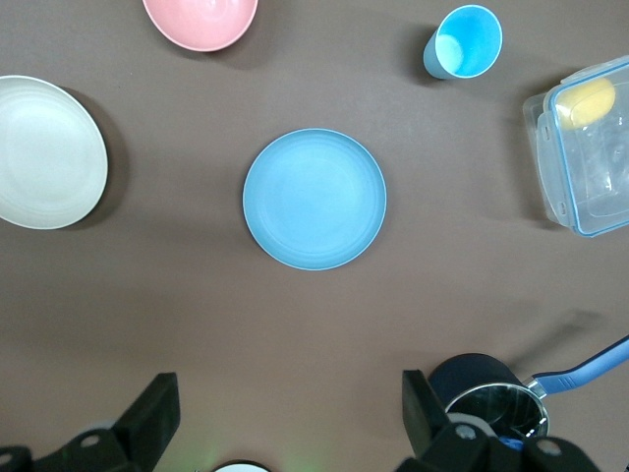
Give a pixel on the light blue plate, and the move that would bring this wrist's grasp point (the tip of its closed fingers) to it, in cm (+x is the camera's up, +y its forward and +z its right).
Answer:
[314,199], offset (11.5, 38.6, 0.8)

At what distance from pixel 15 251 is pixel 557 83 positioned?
81.5 centimetres

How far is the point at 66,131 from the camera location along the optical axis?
1.645 ft

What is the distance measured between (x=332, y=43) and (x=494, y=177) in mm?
298

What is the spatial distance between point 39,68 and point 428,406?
617mm

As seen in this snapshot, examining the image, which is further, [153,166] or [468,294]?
[468,294]

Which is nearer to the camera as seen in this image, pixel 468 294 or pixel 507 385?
pixel 507 385

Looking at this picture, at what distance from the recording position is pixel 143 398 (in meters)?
0.13

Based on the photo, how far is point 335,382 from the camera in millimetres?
627

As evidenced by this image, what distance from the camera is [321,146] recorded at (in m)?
0.53

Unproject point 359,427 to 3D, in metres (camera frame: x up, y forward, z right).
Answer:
(-0.326, 0.651, 0.073)

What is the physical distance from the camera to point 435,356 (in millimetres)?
622

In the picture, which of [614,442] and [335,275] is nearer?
[335,275]

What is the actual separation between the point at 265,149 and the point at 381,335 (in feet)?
1.11

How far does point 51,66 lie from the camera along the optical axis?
0.50m

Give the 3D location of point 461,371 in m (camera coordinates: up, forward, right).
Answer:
(-0.207, 0.586, 0.224)

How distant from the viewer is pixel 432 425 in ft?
0.37

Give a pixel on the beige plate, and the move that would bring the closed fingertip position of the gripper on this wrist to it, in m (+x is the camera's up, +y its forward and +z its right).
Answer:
(44, 152), offset (0.173, 0.342, -0.355)

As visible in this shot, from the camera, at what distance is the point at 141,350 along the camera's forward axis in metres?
0.60
